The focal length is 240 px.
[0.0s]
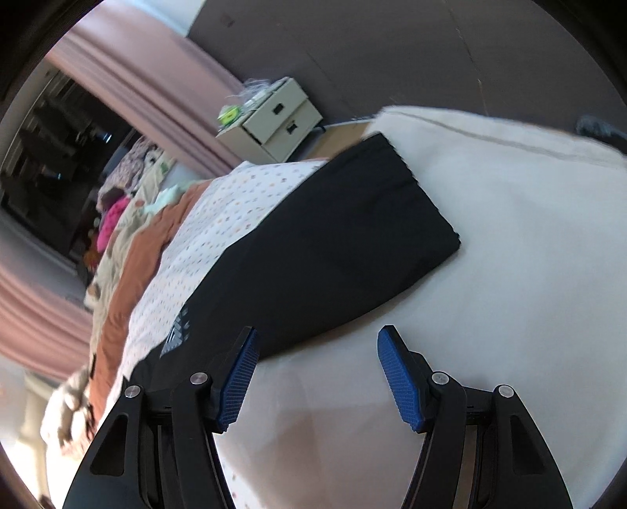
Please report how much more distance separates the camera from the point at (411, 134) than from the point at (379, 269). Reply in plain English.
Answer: Around 2.8 centimetres, I think.
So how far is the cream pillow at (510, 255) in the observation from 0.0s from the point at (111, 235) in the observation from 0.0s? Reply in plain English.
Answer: ~175.5 centimetres
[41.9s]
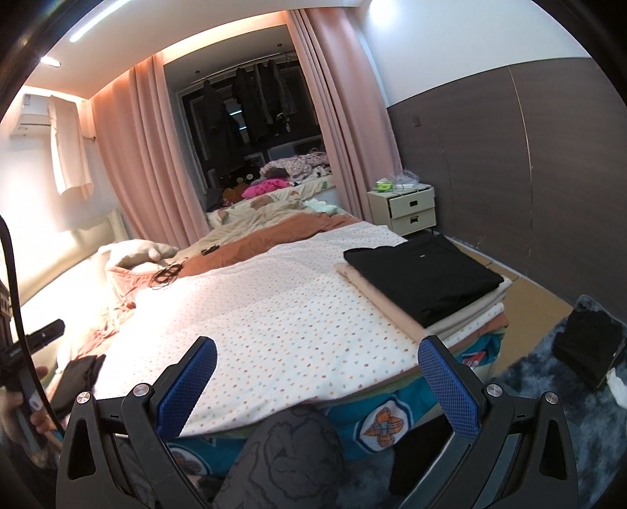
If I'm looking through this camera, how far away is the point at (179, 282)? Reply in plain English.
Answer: Approximately 111.2 centimetres.
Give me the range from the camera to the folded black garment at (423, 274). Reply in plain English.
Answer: Somewhere near 49.9 centimetres.
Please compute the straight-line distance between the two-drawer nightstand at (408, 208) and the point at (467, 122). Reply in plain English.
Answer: Looks like 77.5 centimetres.
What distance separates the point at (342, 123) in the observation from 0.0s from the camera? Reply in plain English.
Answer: 118.3 centimetres from the camera.
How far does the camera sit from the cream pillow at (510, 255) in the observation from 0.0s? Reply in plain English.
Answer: 9.6 centimetres or so.
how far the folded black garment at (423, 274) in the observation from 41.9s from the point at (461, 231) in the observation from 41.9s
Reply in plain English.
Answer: Looks like 131.9 centimetres.
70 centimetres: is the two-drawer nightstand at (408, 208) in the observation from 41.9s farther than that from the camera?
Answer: yes
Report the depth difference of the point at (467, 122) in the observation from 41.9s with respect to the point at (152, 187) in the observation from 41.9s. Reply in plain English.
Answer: Just about -56.2 centimetres.
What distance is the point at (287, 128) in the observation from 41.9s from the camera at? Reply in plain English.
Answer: I'd estimate 252.2 centimetres.
